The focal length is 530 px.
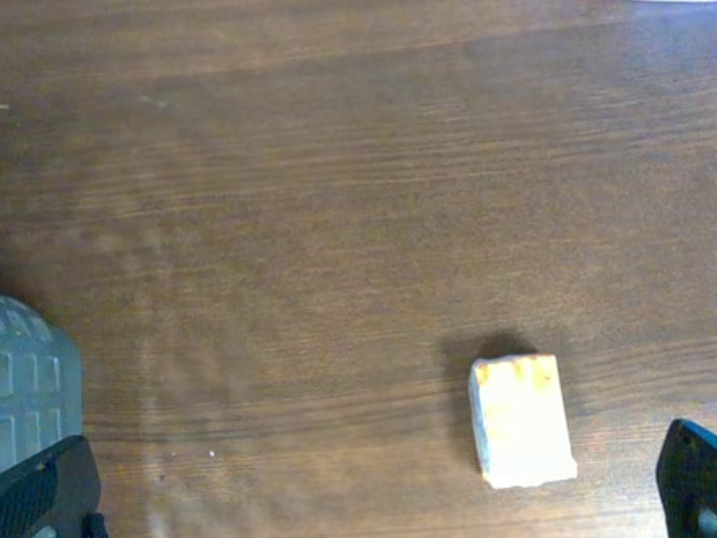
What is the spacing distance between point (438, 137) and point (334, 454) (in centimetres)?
23.4

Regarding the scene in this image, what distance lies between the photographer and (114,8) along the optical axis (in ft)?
1.40

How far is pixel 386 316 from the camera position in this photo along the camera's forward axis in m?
0.36

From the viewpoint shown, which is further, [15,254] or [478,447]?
[15,254]

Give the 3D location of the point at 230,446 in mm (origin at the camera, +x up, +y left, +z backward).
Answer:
(-120, 86, -354)

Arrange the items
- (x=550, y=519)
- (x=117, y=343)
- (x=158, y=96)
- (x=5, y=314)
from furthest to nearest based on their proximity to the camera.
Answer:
(x=158, y=96) → (x=117, y=343) → (x=550, y=519) → (x=5, y=314)

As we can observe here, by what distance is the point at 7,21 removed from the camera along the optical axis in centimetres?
43.2

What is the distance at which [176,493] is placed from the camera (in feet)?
1.15

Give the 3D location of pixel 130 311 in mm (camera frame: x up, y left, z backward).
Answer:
(-30, 162, -377)

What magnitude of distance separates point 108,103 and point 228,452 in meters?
0.28

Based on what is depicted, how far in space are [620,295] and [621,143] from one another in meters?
0.11

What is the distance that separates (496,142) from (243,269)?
0.20m

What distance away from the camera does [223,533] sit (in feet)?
1.13

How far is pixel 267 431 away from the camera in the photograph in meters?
0.35

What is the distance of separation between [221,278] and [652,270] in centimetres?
29.8

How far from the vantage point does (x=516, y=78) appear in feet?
1.28

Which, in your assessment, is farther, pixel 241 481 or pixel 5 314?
pixel 241 481

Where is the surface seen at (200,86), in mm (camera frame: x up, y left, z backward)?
(139, 121, -407)

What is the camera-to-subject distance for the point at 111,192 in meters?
0.40

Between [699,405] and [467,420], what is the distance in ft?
0.49

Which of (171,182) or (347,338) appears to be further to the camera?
(171,182)

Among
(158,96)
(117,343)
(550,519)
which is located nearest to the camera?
(550,519)

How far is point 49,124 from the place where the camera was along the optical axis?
411 mm
